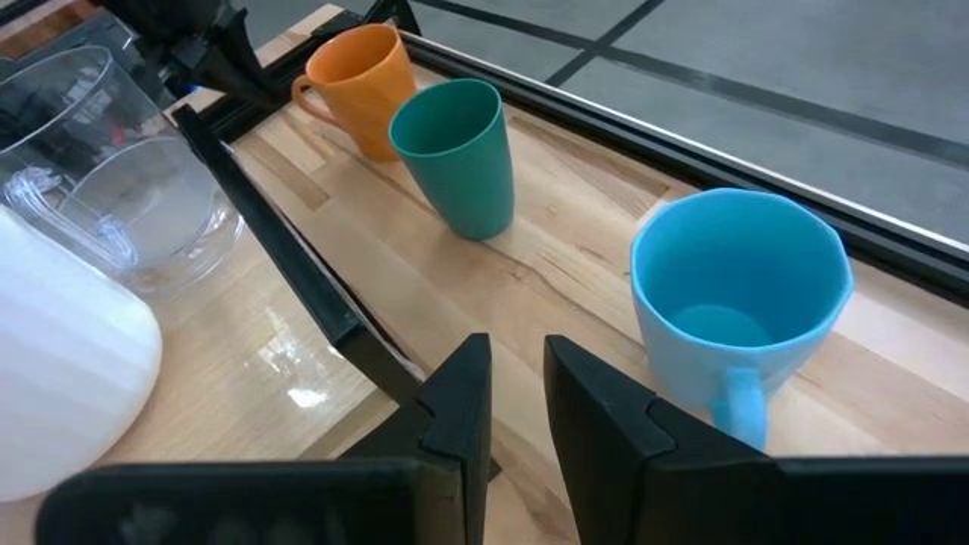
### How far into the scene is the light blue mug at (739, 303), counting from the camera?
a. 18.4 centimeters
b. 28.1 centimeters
b

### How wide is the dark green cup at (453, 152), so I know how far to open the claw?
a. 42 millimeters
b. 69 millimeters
b

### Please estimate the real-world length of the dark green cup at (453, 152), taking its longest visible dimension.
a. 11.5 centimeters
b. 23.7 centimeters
a

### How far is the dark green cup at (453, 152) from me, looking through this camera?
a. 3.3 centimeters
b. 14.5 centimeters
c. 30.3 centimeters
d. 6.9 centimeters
c

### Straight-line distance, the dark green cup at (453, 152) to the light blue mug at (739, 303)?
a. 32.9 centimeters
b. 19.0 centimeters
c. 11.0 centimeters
b

